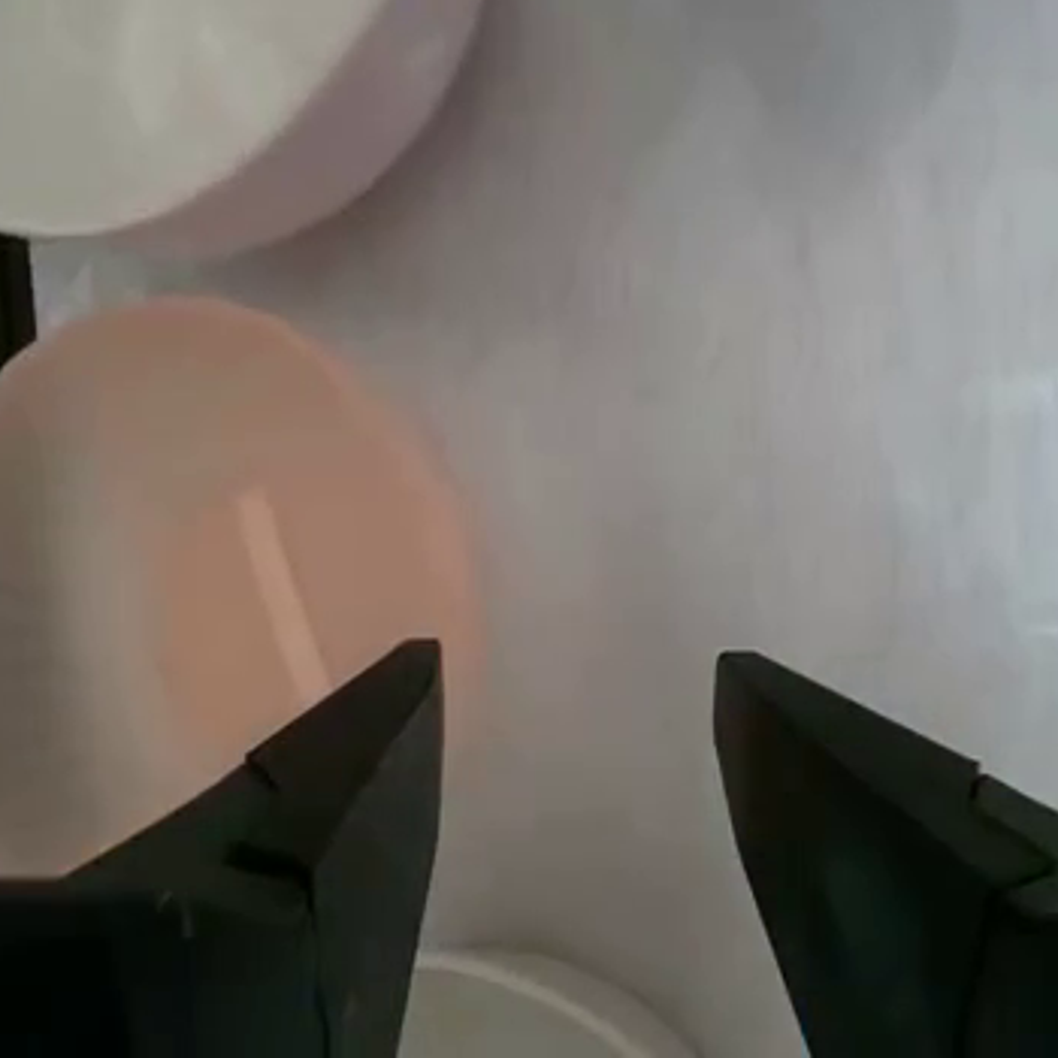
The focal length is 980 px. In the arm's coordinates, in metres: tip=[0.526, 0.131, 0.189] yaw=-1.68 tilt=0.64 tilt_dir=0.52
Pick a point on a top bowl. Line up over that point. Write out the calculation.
Top bowl: pixel (188, 104)
Spot straight below the gripper: (782, 671)
Offset right in the image ~ -0.190 m
Offset up in the image ~ 0.197 m
Image right, in the arm's axes = (cos(yaw), sin(yaw)) = (cos(-1.68), sin(-1.68)) = (-0.109, -0.994)
Image up, in the arm's axes = (-sin(yaw), cos(yaw)) = (0.994, -0.109)
Move = offset right * image right + offset up * image up = -0.190 * (-0.109, -0.994) + 0.197 * (0.994, -0.109) = (0.217, 0.167) m
New position = tip + move = (0.526, 0.131) + (0.217, 0.167) = (0.743, 0.298) m
Distance to move = sqrt(0.217**2 + 0.167**2) = 0.274 m
Lined up before moving (within 0.02 m)? 0.274 >= 0.02, so no
